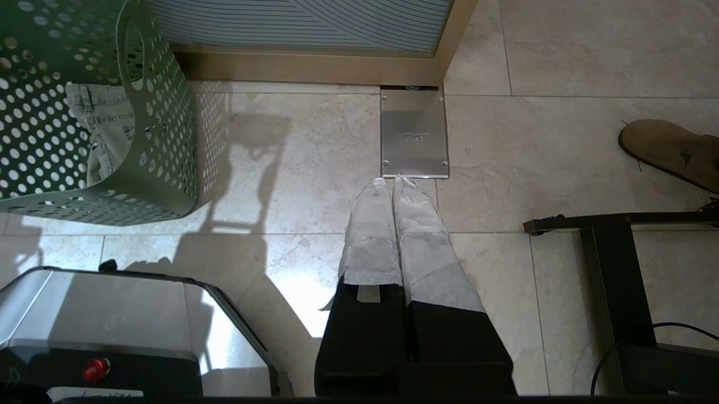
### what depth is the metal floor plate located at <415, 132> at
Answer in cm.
Maybe 79 centimeters.

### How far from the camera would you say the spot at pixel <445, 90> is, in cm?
Approximately 82 centimeters.

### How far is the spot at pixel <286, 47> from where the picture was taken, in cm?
Its depth is about 73 centimeters.

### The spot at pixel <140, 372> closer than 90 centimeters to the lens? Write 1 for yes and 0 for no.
1

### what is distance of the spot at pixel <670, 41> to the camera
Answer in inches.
About 34 inches.

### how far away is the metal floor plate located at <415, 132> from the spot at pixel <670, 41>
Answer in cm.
About 68 centimeters apart.

